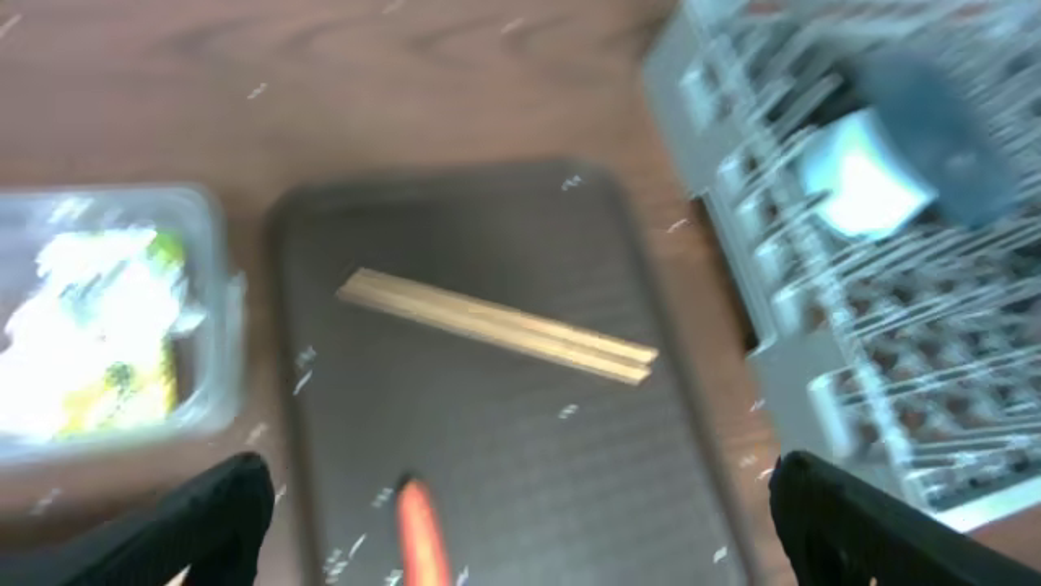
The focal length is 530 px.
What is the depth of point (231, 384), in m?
0.34
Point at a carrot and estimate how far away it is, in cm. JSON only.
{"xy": [420, 537], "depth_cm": 33.2}
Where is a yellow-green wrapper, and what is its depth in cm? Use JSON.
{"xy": [140, 375], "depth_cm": 32.4}
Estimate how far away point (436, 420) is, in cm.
37.1
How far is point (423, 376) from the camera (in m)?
0.38
